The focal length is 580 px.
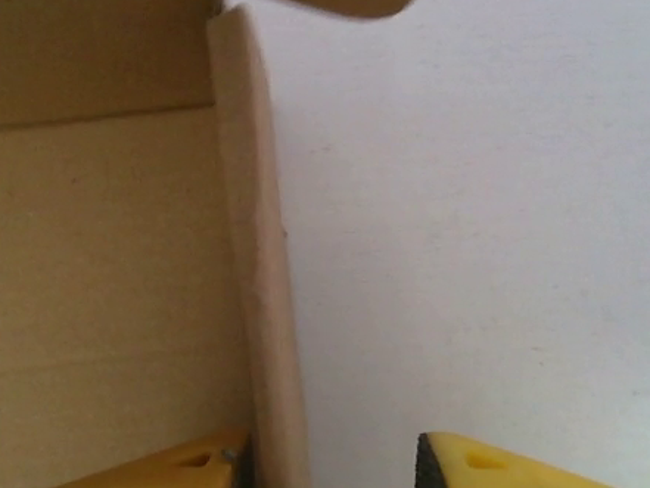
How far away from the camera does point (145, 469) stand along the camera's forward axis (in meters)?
0.078

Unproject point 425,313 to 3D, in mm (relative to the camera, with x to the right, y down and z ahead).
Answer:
(21, 14, 119)

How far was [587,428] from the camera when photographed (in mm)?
118

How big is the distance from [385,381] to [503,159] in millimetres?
53

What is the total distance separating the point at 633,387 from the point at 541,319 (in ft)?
0.079

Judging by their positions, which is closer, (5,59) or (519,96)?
(5,59)

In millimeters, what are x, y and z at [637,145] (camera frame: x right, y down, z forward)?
(67, -21, 121)

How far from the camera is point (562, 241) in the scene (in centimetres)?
12.0

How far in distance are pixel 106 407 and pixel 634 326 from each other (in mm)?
110

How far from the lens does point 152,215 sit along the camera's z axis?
116 mm

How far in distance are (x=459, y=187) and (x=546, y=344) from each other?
1.47 inches

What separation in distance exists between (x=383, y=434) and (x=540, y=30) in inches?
3.61

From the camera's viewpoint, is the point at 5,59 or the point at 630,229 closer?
the point at 5,59

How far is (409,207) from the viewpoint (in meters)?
0.120

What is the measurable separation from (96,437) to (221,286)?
0.127 feet

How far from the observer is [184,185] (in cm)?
11.6

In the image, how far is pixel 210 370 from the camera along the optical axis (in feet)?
0.379

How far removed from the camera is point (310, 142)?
0.397ft

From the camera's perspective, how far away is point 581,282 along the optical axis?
0.120m

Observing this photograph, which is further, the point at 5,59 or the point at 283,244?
the point at 283,244

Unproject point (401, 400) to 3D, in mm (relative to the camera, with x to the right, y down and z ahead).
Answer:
(16, 32, 118)
